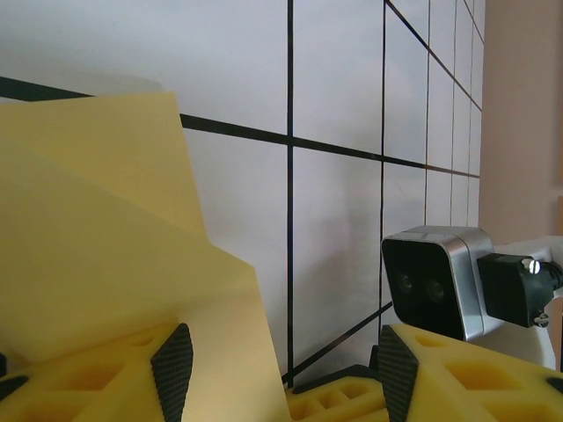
### What's the camera depth reading for the paper seen at (106, 220)? Answer in mm.
78 mm

### I need to know: is the point at (102, 346) over 50 mm from the camera? (Y/N)
Y

### Is the point at (65, 225) or the point at (507, 136) the nearer one?
The point at (65, 225)

### Nearer to camera: the point at (395, 282), or the point at (528, 38)?
The point at (395, 282)

### From where this photo was taken, how far away is the point at (455, 346)? Answer in mm.
76 mm

